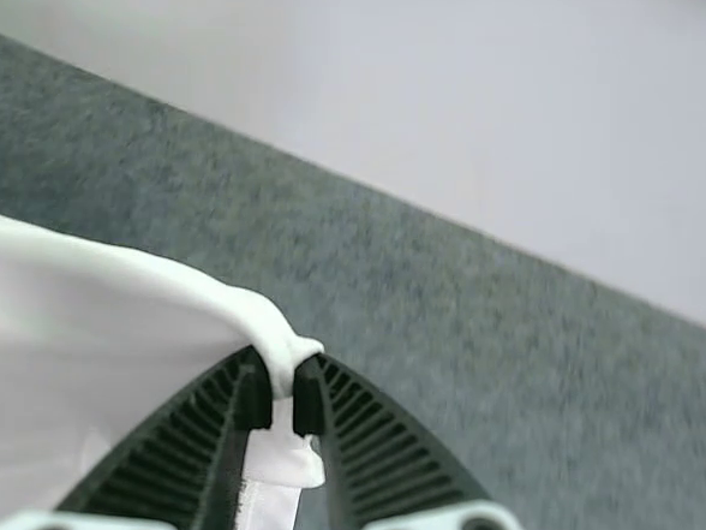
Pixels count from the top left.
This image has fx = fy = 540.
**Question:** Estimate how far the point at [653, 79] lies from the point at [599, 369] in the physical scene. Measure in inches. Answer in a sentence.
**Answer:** The segment joining the point at [599, 369] and the point at [653, 79] has a length of 7.9 in.

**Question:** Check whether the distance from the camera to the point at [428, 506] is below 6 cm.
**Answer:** no

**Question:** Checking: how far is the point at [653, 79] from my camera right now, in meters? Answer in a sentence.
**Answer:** The point at [653, 79] appears at a camera distance of 0.317 m.

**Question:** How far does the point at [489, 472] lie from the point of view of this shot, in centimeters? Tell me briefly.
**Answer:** The depth of the point at [489, 472] is 34.6 cm.

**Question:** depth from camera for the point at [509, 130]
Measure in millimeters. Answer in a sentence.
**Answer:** The distance between the lens and the point at [509, 130] is 374 mm.

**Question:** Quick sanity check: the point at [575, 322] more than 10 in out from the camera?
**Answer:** yes

